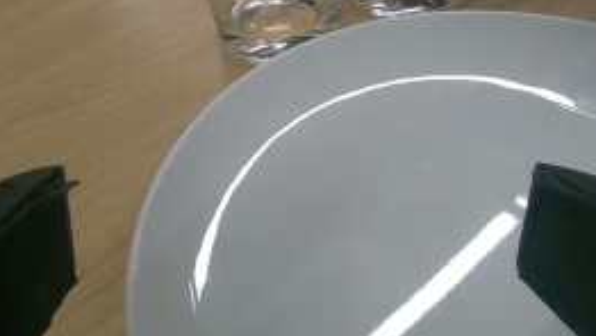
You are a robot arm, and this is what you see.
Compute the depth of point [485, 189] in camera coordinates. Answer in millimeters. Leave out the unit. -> 178
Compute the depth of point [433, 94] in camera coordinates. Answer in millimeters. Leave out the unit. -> 204
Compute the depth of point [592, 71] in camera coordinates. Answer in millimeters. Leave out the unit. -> 194
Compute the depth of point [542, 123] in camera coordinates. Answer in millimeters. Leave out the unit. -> 192
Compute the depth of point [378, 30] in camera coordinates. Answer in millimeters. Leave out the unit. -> 210
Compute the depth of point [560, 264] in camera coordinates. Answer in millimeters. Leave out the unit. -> 88
